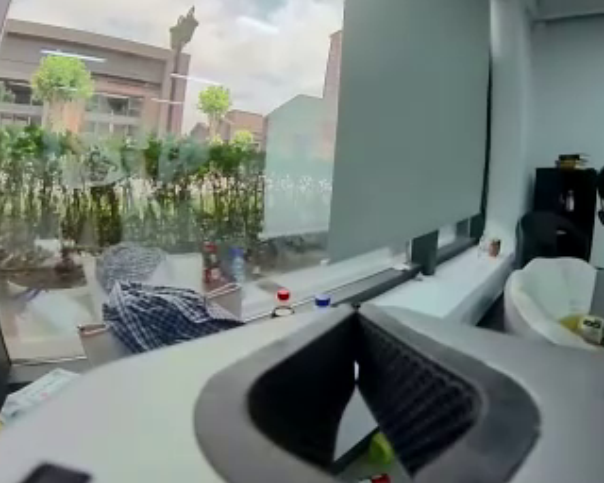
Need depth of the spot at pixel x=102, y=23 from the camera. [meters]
0.409
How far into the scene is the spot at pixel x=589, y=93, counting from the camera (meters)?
1.563
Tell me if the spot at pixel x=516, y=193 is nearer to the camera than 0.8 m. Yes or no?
no
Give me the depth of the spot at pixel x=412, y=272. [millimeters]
1351
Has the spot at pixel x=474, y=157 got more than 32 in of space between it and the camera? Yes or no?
yes
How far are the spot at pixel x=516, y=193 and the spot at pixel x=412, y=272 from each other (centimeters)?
114.9
